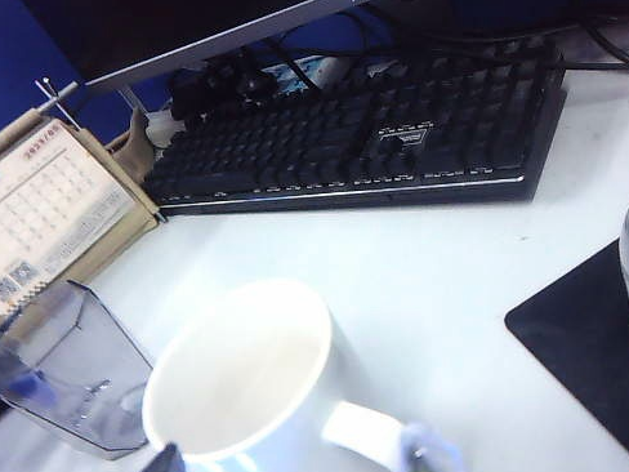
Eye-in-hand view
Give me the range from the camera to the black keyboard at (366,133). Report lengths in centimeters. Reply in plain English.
The black keyboard at (366,133) sits about 48.2 cm away.
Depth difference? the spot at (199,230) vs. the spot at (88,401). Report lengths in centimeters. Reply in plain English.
That's about 19.9 cm.
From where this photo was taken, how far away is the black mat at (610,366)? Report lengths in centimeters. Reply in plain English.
Its depth is about 28.3 cm.
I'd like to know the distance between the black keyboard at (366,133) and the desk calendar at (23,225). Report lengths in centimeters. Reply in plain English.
33.5 cm
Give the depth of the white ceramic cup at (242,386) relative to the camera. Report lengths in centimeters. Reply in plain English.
About 27.4 cm from the camera.
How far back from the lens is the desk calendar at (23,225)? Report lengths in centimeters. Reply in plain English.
It's about 56.7 cm away.
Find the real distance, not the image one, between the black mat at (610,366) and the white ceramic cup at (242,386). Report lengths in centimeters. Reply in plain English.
About 17.8 cm apart.
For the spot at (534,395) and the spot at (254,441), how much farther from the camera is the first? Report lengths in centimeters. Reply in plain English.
The spot at (534,395) is 9.1 cm farther back.
